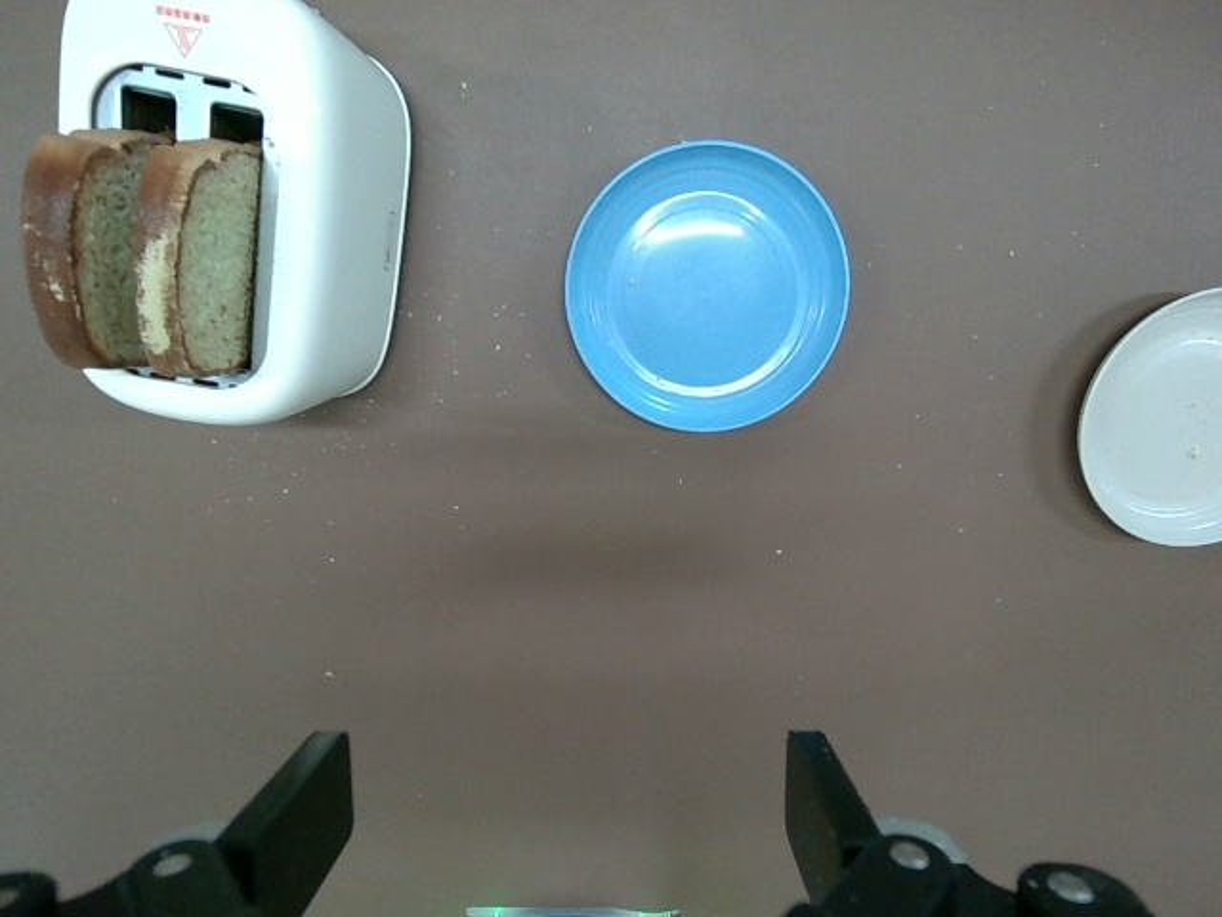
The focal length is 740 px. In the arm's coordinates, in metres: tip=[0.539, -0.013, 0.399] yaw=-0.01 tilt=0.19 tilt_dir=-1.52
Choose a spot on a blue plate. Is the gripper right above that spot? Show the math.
Blue plate: at (707, 285)
Spot straight below the gripper: (595, 399)
Gap right in the picture: about 0.082 m
Gap up in the picture: about 0.082 m
Picture right, in the arm's axes = (cos(yaw), sin(yaw)) = (cos(-0.01), sin(-0.01)) = (1.000, -0.010)
Picture up, in the arm's axes = (-sin(yaw), cos(yaw)) = (0.010, 1.000)
Move = gap right * picture right + gap up * picture up = 0.082 * (1.000, -0.010) + 0.082 * (0.010, 1.000) = (0.083, 0.081) m
New position = tip + move = (0.539, -0.013) + (0.083, 0.081) = (0.622, 0.068) m
Length of the move = sqrt(0.083^2 + 0.081^2) = 0.116 m
Lined up (within 0.02 m)? 0.116 >= 0.02, so no
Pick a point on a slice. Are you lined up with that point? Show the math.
Slice: at (197, 211)
Spot straight below the gripper: (595, 399)
Gap right in the picture: about -0.163 m
Gap up in the picture: about 0.126 m
Picture right, in the arm's axes = (cos(yaw), sin(yaw)) = (cos(-0.01), sin(-0.01)) = (1.000, -0.010)
Picture up, in the arm's axes = (-sin(yaw), cos(yaw)) = (0.010, 1.000)
Move = gap right * picture right + gap up * picture up = -0.163 * (1.000, -0.010) + 0.126 * (0.010, 1.000) = (-0.162, 0.128) m
New position = tip + move = (0.539, -0.013) + (-0.162, 0.128) = (0.377, 0.115) m
Length of the move = sqrt((-0.162)^2 + 0.128^2) = 0.206 m
Lined up (within 0.02 m)? 0.206 >= 0.02, so no
